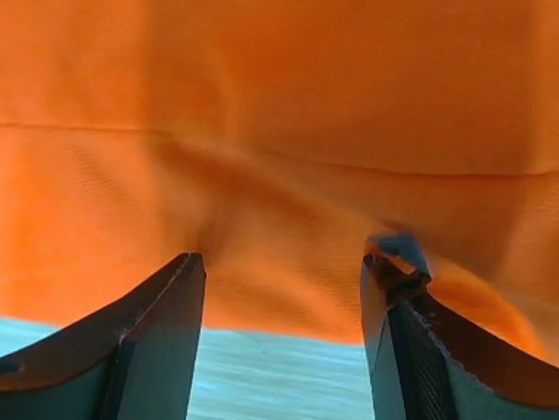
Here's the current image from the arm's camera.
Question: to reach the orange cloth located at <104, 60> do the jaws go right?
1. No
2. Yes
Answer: 1.

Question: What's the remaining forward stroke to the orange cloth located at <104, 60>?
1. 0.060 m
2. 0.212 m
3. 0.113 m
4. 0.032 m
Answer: 4.

